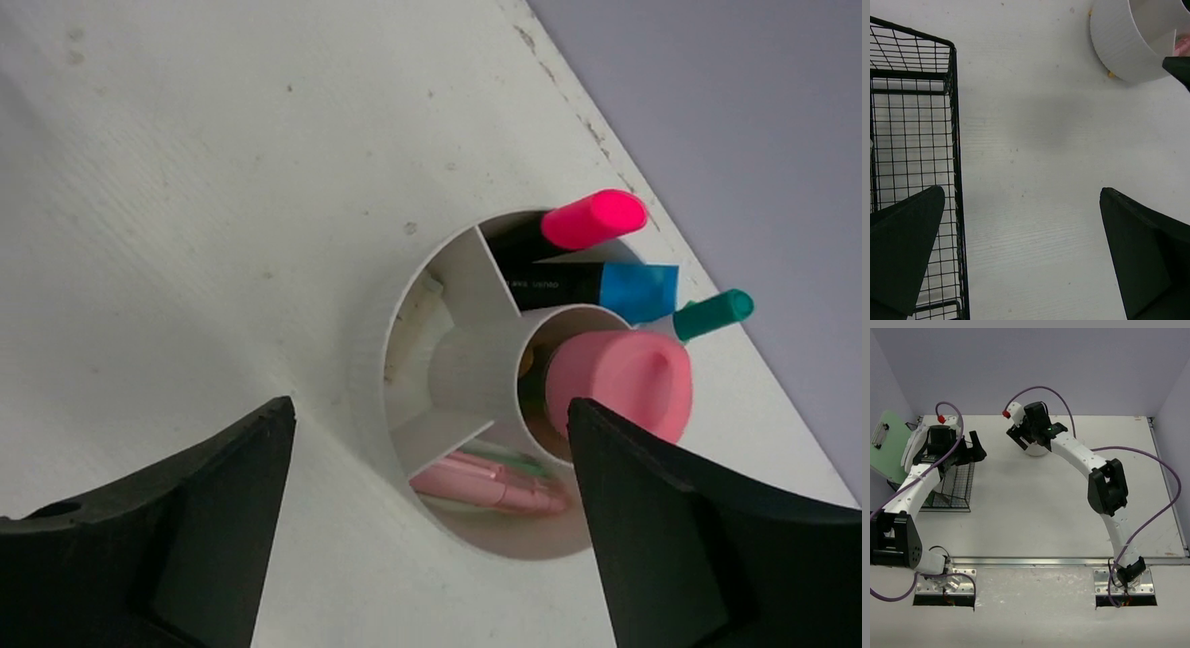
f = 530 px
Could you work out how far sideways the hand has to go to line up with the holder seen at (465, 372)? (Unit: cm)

Right: 1.4 cm.

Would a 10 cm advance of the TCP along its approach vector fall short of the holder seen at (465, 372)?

No.

